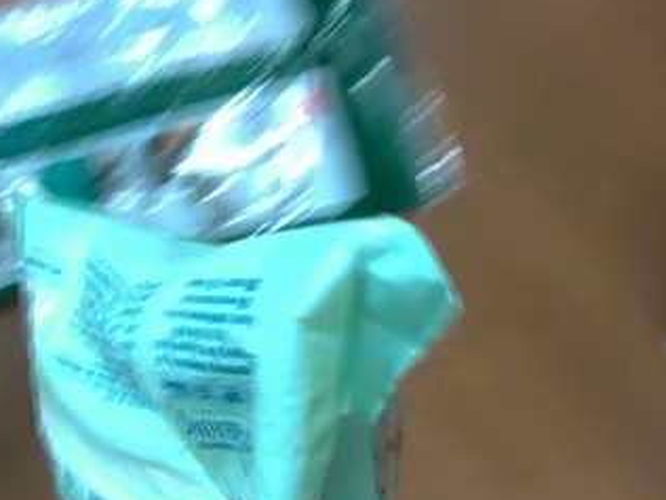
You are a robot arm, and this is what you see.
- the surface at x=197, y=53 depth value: 31.5cm.
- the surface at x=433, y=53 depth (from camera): 34.0cm.
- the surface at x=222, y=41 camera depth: 31.8cm.
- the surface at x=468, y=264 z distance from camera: 32.0cm.
